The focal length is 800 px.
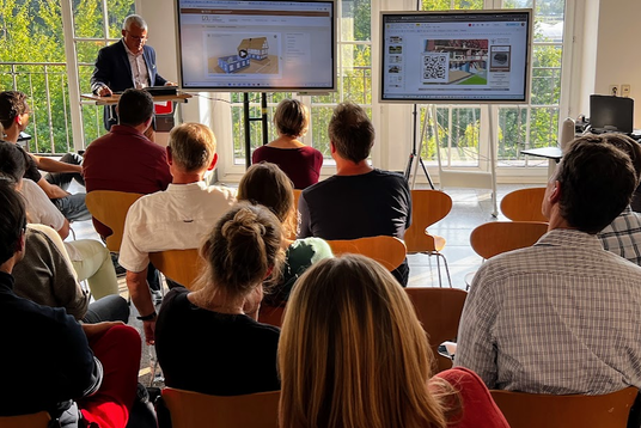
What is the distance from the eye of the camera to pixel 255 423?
1953 millimetres

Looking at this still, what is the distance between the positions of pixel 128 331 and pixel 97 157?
2309 mm

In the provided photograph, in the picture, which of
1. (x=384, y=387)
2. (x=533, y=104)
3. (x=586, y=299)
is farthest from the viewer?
(x=533, y=104)

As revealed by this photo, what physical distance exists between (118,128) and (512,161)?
16.0 ft

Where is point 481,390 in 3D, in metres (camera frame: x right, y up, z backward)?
(0.29, -0.32, -1.41)

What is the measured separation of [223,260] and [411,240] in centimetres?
228

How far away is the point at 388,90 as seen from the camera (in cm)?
672

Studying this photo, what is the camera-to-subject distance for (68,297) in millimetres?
2824

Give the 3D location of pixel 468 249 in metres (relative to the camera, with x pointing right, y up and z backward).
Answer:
(1.09, -0.26, -5.80)

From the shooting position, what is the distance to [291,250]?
8.91 ft

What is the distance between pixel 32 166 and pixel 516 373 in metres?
3.11

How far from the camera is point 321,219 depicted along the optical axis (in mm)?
3604

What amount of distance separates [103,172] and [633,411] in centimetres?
331

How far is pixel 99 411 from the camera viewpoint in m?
2.31

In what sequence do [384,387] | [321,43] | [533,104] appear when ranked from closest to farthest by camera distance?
[384,387], [321,43], [533,104]

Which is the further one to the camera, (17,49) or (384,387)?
(17,49)

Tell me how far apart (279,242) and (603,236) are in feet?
4.15

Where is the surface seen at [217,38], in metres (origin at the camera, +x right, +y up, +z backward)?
(-0.81, 1.39, -6.52)

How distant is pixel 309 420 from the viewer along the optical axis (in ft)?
4.33

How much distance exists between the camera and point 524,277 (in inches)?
75.6

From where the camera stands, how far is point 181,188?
11.6ft

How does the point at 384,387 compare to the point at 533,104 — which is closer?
the point at 384,387

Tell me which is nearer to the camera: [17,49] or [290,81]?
[290,81]
